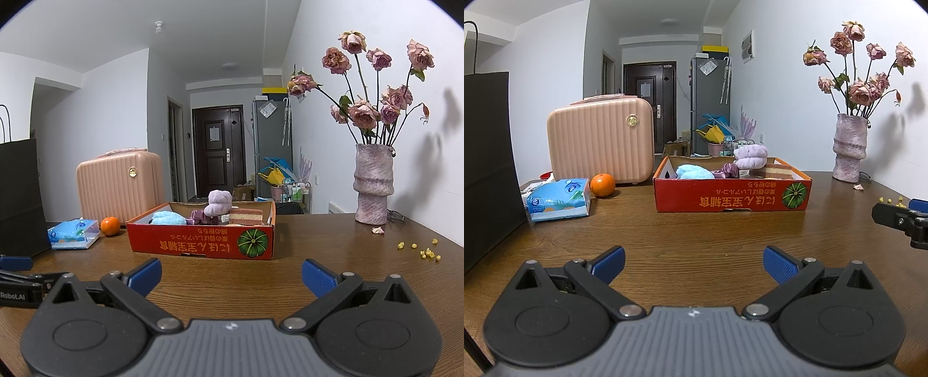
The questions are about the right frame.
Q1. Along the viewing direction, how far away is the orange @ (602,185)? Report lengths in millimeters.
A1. 483mm from the camera.

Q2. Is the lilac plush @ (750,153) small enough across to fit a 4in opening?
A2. Yes

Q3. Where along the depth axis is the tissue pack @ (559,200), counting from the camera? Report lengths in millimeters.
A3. 368mm.

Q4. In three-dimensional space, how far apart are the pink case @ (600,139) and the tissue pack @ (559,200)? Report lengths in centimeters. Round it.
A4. ~21cm

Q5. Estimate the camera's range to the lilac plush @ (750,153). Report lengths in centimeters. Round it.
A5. Somewhere near 44cm.

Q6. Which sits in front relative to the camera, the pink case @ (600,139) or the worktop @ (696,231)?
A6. The worktop is closest.

